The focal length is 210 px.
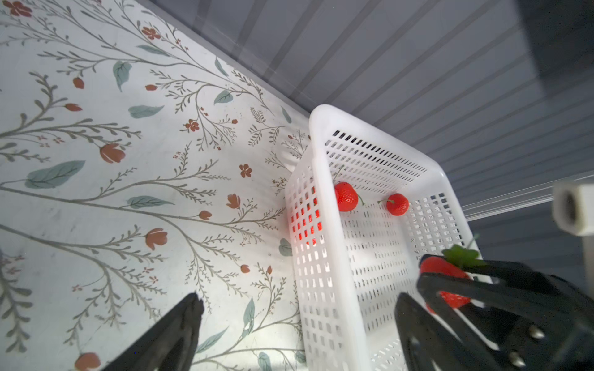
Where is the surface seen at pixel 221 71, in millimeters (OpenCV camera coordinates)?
(-99, -140, 273)

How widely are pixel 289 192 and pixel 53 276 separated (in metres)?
0.19

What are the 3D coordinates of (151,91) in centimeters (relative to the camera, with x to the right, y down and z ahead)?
(-14.4, -8.7, 20.6)

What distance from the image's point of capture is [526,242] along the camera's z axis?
0.58 m

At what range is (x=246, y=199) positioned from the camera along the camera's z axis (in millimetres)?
230

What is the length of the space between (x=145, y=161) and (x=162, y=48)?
0.13 meters

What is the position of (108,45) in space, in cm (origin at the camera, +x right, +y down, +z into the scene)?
(-17.8, -12.4, 19.6)

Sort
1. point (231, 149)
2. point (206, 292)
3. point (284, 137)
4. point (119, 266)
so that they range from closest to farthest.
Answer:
point (119, 266), point (206, 292), point (231, 149), point (284, 137)

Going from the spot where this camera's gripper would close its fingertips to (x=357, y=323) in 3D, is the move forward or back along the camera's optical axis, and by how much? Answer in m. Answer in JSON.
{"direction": "forward", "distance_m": 0.032}

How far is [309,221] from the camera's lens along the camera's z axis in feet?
0.65

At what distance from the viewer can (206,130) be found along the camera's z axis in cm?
22.9

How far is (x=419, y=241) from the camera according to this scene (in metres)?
0.39

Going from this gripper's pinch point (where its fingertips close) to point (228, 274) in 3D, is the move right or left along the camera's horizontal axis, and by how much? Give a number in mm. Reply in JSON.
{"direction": "left", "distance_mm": 62}

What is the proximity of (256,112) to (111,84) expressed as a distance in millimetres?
151

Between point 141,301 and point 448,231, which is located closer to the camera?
point 141,301

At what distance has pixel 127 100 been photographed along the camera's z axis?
19.0cm

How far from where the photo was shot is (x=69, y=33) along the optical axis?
0.18 metres

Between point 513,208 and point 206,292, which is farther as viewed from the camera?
point 513,208

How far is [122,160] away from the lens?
171mm

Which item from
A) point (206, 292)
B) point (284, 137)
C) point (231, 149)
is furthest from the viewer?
point (284, 137)

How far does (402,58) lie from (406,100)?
79 millimetres

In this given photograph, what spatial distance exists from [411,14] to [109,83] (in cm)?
35.0

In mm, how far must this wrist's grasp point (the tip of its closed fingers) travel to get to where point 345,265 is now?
53

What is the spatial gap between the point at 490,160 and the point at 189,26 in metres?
0.68

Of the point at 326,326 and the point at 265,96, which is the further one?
the point at 265,96

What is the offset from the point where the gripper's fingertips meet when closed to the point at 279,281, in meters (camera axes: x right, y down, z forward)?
(-0.018, 0.045, 0.125)

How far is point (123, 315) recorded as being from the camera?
0.460 feet
